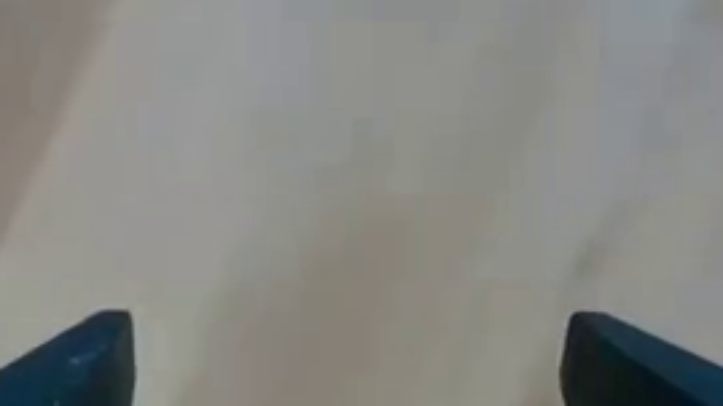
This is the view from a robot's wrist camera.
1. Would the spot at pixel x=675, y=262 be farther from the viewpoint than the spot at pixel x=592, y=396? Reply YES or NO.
YES
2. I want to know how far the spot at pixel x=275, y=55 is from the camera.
Approximately 39.1 cm.
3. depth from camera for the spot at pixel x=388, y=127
Around 39.4 cm.
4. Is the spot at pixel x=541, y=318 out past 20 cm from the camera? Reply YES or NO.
YES
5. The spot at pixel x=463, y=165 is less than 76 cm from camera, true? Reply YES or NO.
YES
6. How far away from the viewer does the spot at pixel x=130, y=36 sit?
It's roughly 38.3 cm from the lens.
